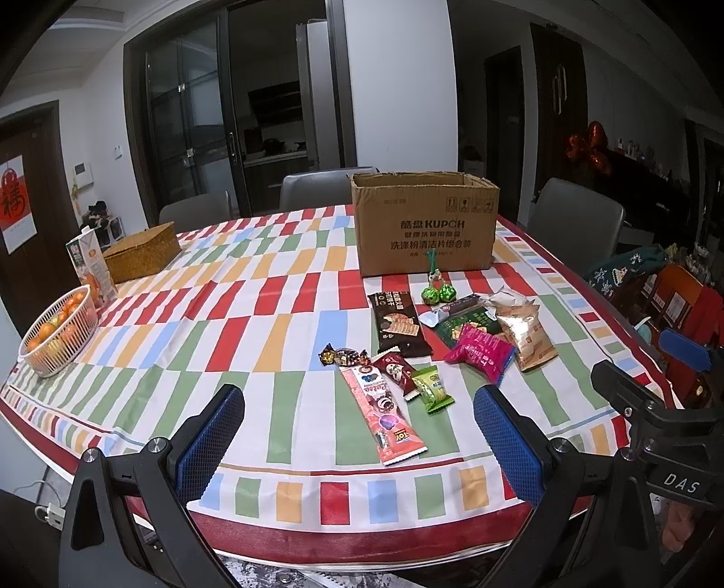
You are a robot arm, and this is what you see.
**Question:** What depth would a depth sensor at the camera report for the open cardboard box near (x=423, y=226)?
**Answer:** 0.405m

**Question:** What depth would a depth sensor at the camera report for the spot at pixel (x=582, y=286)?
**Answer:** 0.394m

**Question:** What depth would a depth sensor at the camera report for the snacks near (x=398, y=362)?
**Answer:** 0.278m

